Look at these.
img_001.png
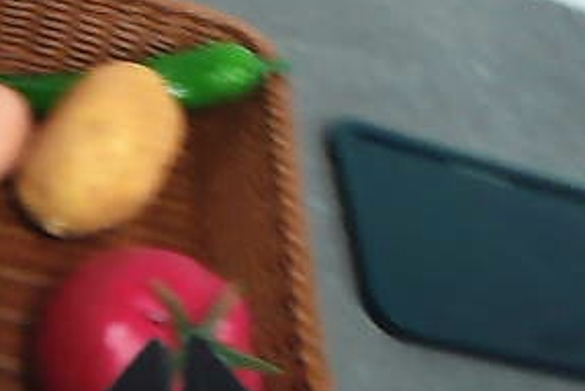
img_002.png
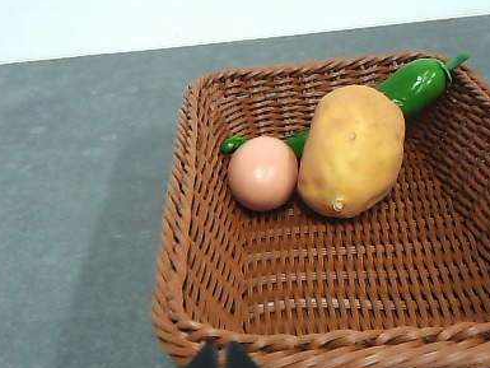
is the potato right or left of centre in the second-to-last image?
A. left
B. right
A
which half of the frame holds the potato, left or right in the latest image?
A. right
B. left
A
